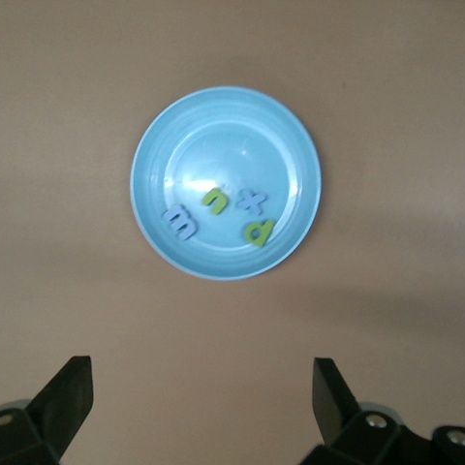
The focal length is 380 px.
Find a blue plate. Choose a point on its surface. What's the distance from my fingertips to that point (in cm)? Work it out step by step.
Where the fingertips would meet: pixel (202, 378), depth ≈ 16.4 cm
Blue plate: pixel (226, 181), depth ≈ 41.1 cm
Ahead = object depth - fingertip depth = 41.1 - 16.4 = 24.7 cm
Right of the fingertips ≈ 1.1 cm
Down from the fingertips ≈ -12.2 cm
Distance = √(ahead² + right² + down²) = √(24.7² + 1.1² + (-12.2)²) = 27.6 cm
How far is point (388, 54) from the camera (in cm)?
38.0
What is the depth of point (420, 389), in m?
0.409
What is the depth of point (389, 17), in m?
0.376
